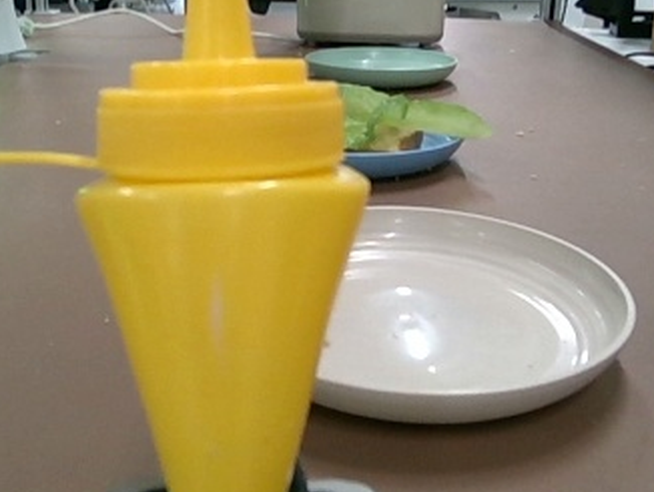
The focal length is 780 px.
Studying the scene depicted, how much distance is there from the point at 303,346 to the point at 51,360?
0.26m

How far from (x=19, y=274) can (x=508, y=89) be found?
2.286 feet

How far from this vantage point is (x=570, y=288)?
39.3 centimetres

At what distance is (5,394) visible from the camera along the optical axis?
0.32 m

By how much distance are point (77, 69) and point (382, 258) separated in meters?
0.73

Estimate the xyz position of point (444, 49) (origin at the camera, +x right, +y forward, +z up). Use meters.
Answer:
(0.194, 1.268, 0.326)

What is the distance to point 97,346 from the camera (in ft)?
1.17

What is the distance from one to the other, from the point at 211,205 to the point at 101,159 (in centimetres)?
2.0

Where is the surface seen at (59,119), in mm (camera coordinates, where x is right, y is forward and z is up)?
(-266, 753, 125)

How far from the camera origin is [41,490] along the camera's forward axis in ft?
0.88

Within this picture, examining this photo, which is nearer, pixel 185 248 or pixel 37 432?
pixel 185 248

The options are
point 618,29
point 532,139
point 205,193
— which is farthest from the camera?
point 618,29

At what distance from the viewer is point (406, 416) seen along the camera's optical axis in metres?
0.29

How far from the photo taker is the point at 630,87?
99.1cm

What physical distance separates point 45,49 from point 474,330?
100.4 centimetres

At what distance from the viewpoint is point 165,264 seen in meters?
0.11

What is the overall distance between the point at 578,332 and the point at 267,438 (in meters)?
0.27

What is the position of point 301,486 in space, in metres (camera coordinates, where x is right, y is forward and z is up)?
(-0.004, 0.129, -0.038)

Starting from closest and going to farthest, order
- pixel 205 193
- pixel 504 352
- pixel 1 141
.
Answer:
pixel 205 193
pixel 504 352
pixel 1 141

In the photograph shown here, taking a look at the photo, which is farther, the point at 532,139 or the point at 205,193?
the point at 532,139

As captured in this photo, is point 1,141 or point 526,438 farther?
point 1,141

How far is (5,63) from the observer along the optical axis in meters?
1.04

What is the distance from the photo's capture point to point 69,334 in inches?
14.41
